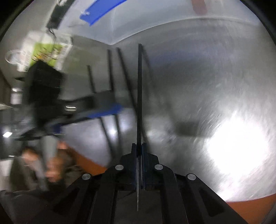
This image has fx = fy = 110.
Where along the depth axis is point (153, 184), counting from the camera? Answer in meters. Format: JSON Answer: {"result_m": 0.065}
